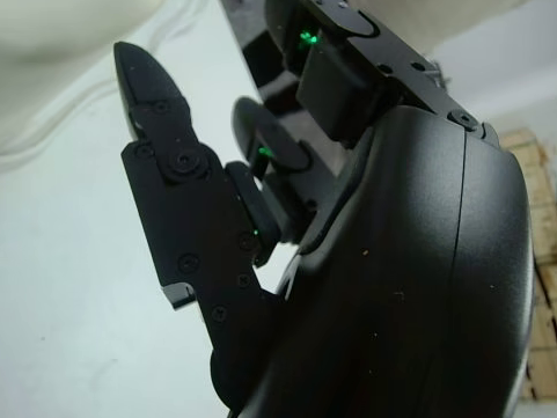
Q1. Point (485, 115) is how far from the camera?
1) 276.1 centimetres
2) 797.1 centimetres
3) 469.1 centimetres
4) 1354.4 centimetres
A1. 1)

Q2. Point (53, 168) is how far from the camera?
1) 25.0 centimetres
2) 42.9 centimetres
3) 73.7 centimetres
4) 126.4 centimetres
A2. 1)

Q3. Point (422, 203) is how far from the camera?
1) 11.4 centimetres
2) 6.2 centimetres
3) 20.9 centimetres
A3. 2)

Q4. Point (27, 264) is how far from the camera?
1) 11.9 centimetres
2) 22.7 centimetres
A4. 2)

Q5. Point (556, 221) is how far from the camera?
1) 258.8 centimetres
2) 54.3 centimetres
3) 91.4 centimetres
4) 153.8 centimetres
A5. 1)

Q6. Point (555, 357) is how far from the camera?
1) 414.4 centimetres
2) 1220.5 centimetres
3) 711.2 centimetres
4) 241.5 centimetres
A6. 4)

